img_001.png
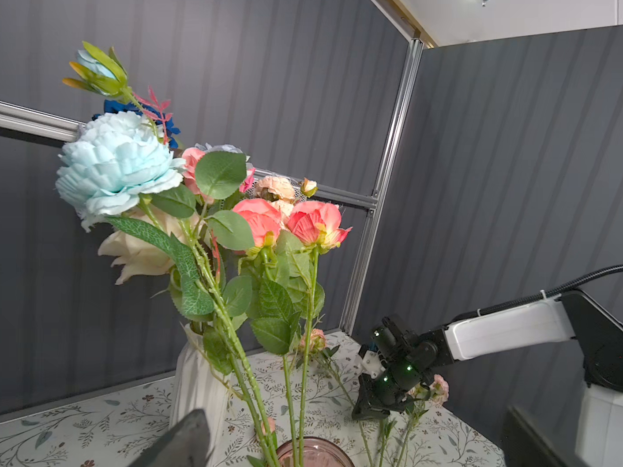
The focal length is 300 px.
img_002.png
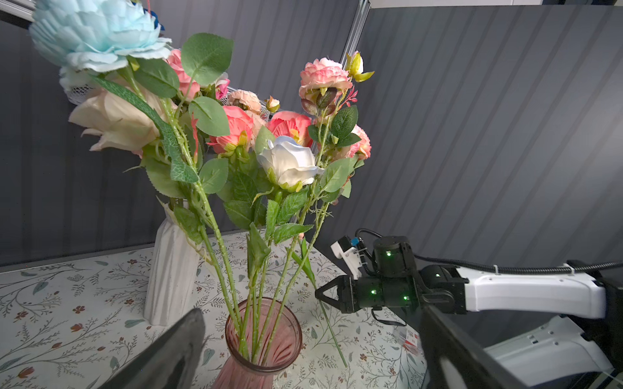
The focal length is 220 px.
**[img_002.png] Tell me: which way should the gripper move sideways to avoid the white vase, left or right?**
right

